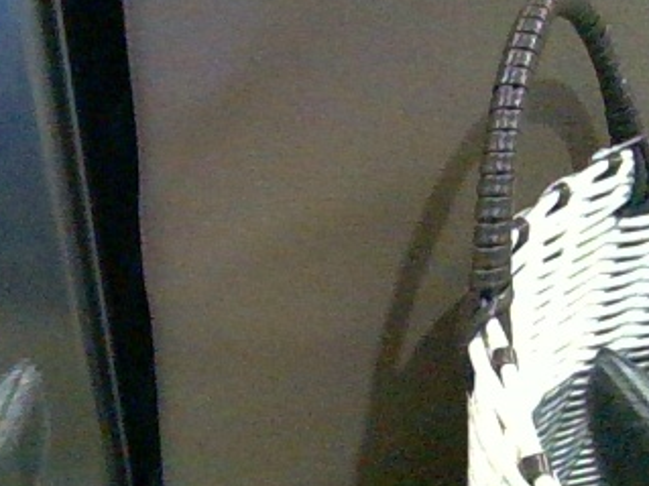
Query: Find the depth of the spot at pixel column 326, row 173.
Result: 380 mm
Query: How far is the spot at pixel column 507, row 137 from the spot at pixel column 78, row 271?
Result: 224 mm
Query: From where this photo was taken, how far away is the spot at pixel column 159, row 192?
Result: 385 mm
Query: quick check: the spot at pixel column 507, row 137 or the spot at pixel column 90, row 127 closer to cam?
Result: The spot at pixel column 507, row 137
